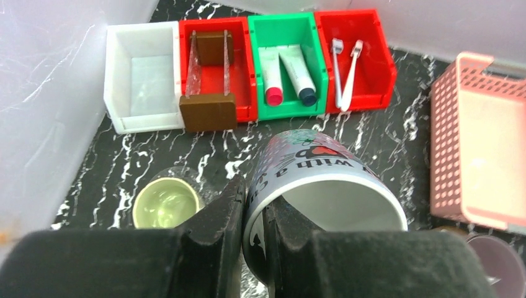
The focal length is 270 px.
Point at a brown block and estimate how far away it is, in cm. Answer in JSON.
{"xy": [207, 108], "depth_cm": 37.7}
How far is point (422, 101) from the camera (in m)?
0.530
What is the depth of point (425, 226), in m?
0.456
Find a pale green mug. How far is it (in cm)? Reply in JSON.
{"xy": [167, 203], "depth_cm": 43.2}
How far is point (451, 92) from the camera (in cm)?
46.3
